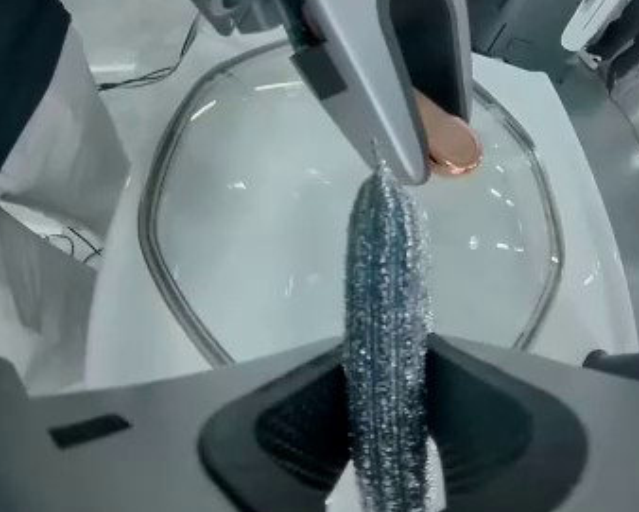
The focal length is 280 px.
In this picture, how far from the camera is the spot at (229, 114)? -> Approximately 19 cm
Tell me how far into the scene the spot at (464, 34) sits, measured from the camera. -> Approximately 10 cm
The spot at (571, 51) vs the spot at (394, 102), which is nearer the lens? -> The spot at (394, 102)
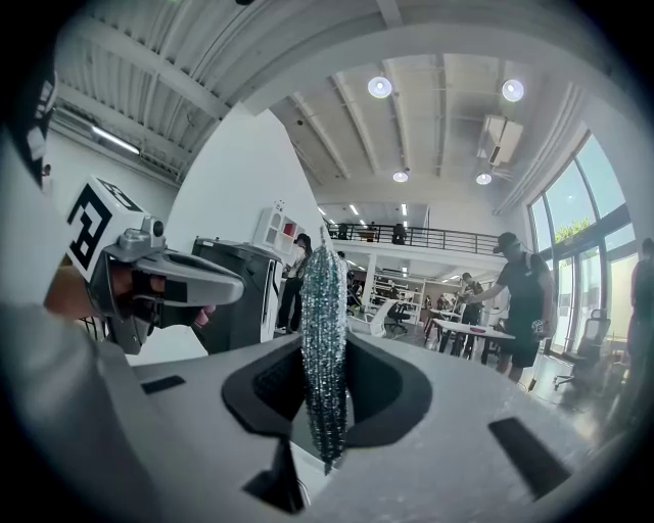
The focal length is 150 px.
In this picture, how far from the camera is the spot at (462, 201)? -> Approximately 421 cm
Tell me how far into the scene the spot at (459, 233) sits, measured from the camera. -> Approximately 430 cm
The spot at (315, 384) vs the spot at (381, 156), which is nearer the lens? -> The spot at (315, 384)
